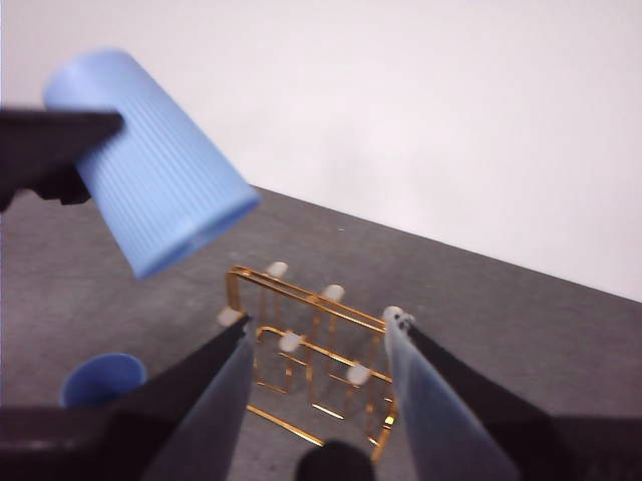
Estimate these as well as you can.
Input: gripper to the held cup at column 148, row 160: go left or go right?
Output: left
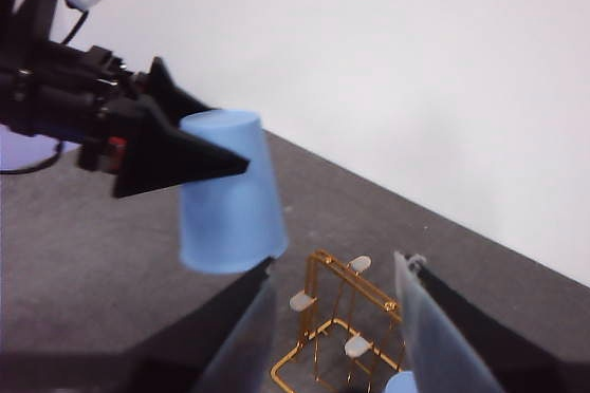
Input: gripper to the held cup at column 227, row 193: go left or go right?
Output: left
